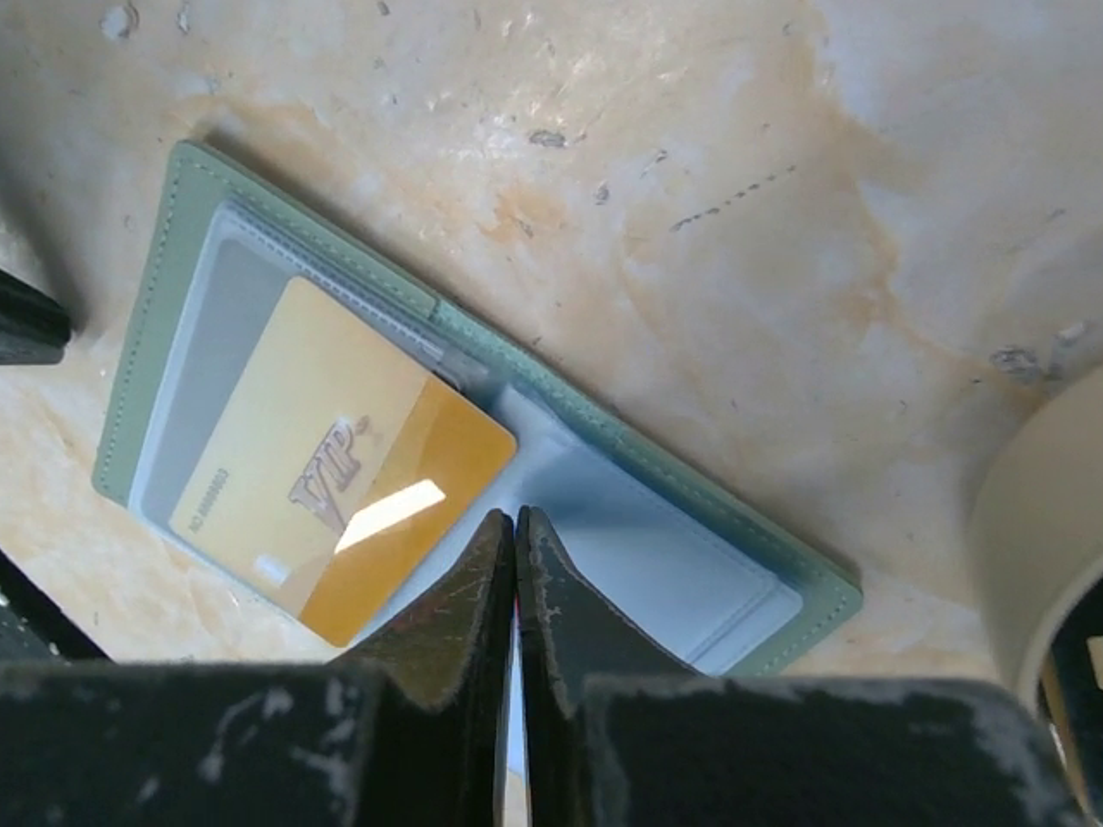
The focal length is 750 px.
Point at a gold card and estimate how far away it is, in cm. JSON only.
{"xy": [355, 455], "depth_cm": 15.9}
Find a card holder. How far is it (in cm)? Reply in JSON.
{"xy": [716, 581], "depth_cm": 15.4}
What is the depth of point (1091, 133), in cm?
10.4
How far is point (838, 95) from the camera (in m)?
0.111
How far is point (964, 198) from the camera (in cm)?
11.2
